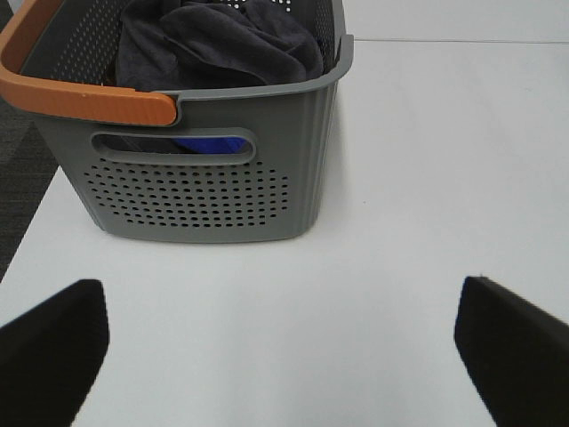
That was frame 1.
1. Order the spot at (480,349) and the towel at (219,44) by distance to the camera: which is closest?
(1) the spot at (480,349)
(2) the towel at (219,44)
1
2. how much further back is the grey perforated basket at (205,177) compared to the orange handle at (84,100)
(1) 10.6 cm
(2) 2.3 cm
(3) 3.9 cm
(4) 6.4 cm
4
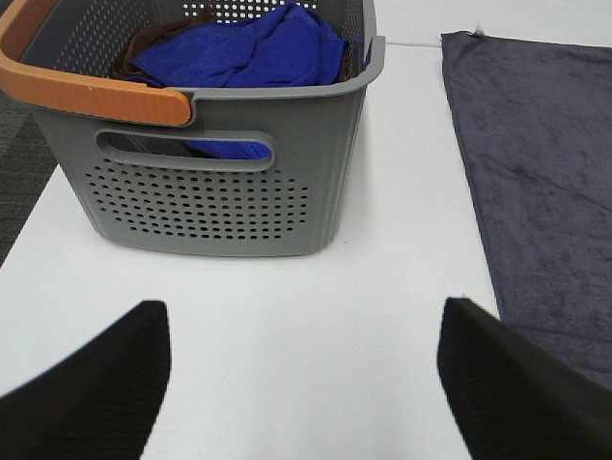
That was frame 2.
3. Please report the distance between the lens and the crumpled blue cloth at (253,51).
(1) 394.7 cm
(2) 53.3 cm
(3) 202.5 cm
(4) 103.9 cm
2
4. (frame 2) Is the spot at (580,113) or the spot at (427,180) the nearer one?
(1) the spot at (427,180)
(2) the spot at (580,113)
1
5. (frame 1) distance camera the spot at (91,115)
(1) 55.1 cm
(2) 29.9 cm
2
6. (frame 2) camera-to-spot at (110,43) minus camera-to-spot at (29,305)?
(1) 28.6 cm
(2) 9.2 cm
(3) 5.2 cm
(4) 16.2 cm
2
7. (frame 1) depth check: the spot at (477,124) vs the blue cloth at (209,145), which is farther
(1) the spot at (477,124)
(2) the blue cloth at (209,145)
1
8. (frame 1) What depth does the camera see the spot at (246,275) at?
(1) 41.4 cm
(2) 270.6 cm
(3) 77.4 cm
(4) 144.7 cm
1
